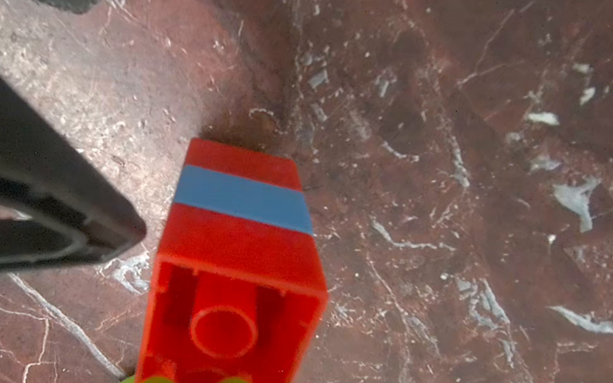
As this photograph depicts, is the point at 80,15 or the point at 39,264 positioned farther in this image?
the point at 80,15

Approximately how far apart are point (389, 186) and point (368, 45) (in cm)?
5.4

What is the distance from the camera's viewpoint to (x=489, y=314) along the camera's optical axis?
0.732 feet

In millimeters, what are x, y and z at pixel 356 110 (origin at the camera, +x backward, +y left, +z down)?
(-171, -16, -29)

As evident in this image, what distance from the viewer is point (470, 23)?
0.165 metres

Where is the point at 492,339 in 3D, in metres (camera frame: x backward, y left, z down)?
(-0.230, -0.083, 0.066)

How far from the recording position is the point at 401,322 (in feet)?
0.720

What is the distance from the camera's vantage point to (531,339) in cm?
23.2

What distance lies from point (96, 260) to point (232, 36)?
0.098 meters

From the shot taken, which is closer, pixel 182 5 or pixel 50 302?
pixel 182 5

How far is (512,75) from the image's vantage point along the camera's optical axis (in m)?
0.175

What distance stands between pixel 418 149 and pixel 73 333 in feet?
0.600

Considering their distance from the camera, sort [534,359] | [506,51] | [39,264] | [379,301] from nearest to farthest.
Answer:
[39,264]
[506,51]
[379,301]
[534,359]

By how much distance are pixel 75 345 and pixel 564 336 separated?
0.780 feet

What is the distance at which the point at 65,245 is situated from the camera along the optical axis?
71 mm

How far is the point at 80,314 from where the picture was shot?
0.193m

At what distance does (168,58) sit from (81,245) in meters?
0.097

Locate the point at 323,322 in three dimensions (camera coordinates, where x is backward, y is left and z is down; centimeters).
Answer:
(-21.4, -0.6, 5.9)

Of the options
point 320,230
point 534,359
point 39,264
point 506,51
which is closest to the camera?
point 39,264

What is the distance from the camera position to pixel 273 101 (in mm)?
164

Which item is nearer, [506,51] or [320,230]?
[506,51]

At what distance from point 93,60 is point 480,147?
0.151 meters

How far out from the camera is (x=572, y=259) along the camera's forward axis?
0.703 ft
